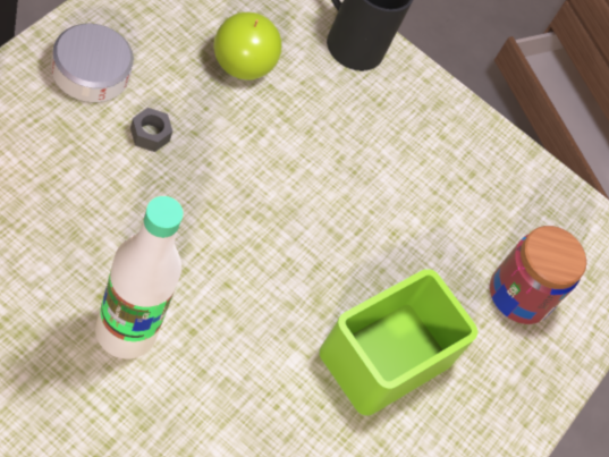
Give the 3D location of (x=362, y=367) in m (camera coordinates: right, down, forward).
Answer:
(0.055, 0.133, 1.185)

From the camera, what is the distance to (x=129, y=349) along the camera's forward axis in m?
1.178

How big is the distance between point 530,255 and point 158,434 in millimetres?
412

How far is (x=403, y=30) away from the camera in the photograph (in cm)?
272.0

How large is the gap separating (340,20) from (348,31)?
0.055 ft

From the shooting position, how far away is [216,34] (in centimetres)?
136.7

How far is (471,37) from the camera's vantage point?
2761 mm

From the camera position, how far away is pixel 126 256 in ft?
3.506

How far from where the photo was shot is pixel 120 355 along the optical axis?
118.9cm

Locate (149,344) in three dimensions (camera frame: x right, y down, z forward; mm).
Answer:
(-148, 110, 1185)

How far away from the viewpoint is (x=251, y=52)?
1.343 metres

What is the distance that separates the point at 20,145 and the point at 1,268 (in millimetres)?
143

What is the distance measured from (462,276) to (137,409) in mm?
387

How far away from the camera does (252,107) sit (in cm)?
138.1

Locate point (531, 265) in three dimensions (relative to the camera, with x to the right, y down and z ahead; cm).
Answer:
(23.0, 3.8, 125.4)

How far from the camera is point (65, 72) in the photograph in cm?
129.9
